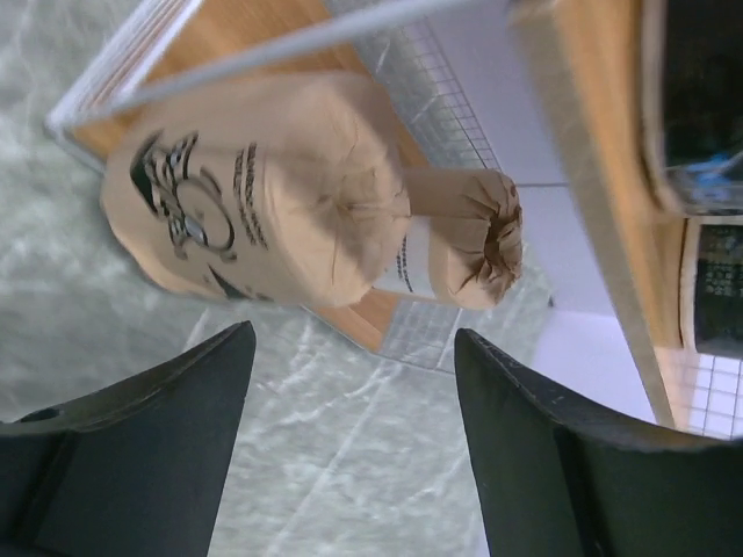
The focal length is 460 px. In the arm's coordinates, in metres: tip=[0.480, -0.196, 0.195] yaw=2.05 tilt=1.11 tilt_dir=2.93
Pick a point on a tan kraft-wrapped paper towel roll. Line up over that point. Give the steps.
Tan kraft-wrapped paper towel roll: pixel (257, 188)
Where the gripper would land: (118, 288)
Gap right in the image ≈ -0.005 m (measured parallel to the ground, though from here the point appears right of the landing spot)
Gap up in the image ≈ 0.049 m
Image right, in the arm's axes = (cos(yaw), sin(yaw)) = (cos(2.05), sin(2.05)) = (-0.461, 0.887)
Image up, in the arm's axes = (-sin(yaw), cos(yaw)) = (-0.887, -0.461)
Move = gap right × image right + gap up × image up = -0.005 × (-0.461, 0.887) + 0.049 × (-0.887, -0.461) = (-0.041, -0.027) m
New position = tip + move = (0.480, -0.196) + (-0.041, -0.027) = (0.439, -0.223) m
Length of the move = √((-0.041)² + (-0.027)²) = 0.049 m
Already lined up (within 0.02 m)? 0.049 ≥ 0.02, so no
